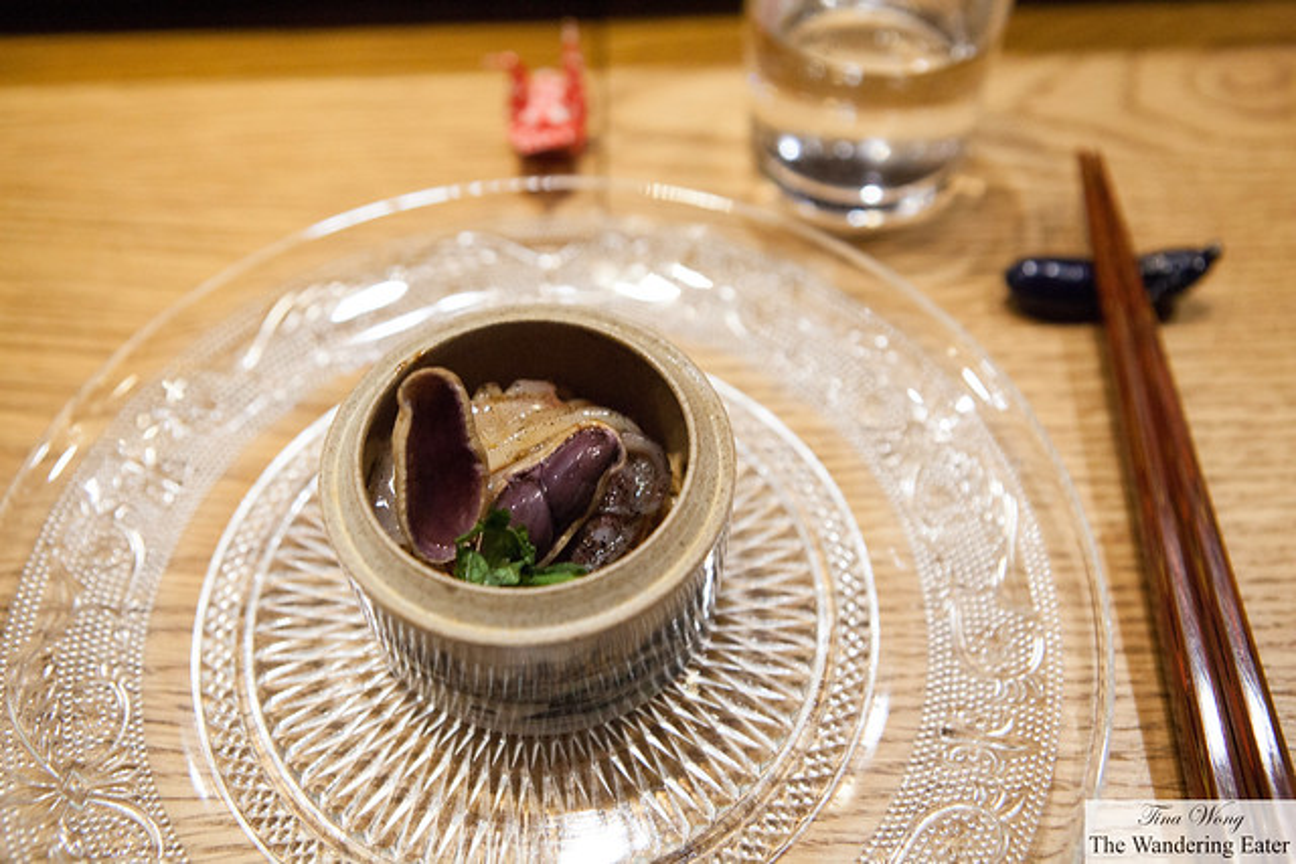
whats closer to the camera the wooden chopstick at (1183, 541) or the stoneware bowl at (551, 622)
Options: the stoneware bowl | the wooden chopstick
the stoneware bowl
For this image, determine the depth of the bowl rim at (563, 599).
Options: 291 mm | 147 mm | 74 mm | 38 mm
291 mm
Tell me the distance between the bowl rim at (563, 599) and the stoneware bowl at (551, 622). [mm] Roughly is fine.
5 mm.
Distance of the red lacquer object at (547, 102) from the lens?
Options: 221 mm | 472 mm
472 mm
